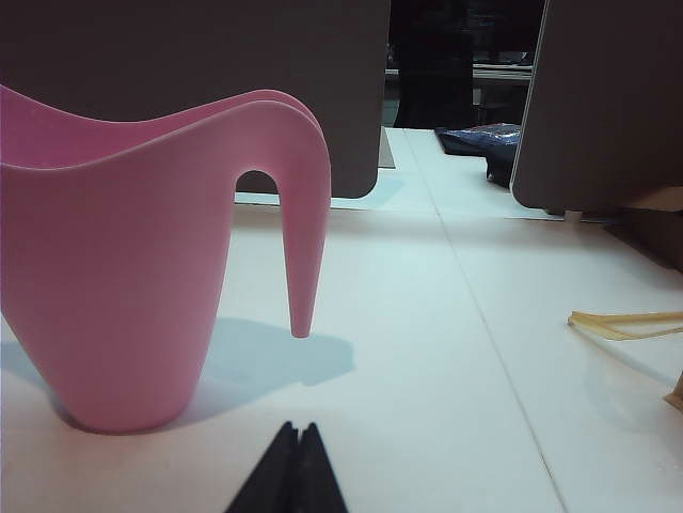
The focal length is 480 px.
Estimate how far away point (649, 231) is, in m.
0.664
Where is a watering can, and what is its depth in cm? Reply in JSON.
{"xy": [129, 289], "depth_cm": 24.9}
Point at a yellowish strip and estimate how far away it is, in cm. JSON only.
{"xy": [630, 322], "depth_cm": 48.1}
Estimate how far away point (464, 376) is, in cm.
39.4
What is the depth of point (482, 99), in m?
3.465
